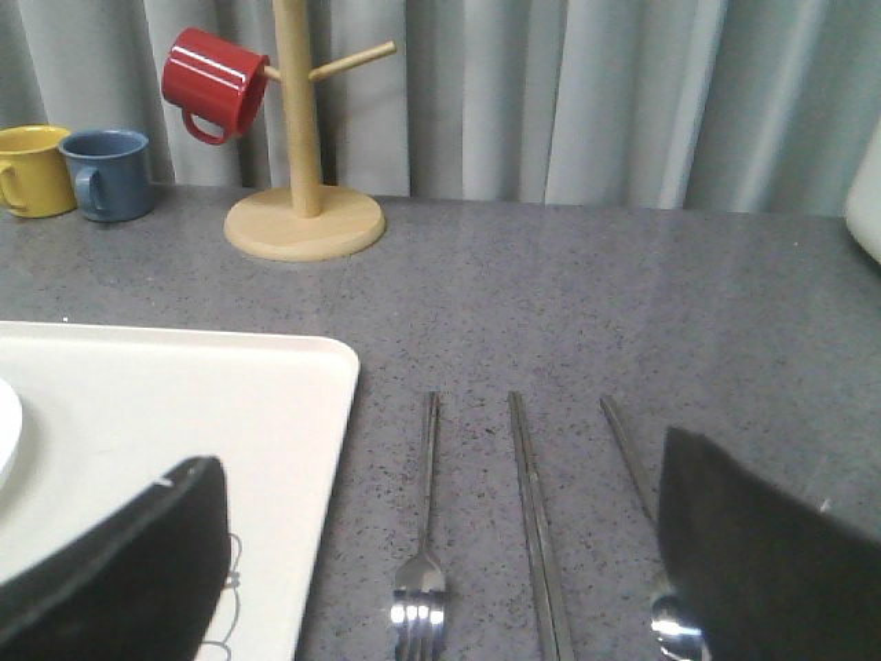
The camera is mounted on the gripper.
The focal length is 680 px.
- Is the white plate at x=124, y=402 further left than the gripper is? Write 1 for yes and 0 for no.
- 1
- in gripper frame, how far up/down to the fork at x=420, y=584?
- The up/down move of the end effector in its own frame that lines it up with the fork at x=420, y=584 is 165 mm down.
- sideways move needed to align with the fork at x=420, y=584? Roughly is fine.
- My estimate is 12 mm left.
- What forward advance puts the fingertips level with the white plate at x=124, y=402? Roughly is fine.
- 282 mm from the fingertips.
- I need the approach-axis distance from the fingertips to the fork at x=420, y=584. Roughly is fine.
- Looks like 162 mm.
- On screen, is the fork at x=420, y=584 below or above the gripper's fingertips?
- The fork at x=420, y=584 appears below the gripper's fingertips in the camera image.
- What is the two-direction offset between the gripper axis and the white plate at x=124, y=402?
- Move the gripper 201 mm left and 131 mm down.
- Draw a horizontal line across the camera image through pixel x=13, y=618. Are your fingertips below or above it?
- The fingertips appear above pixel x=13, y=618 in the camera image.
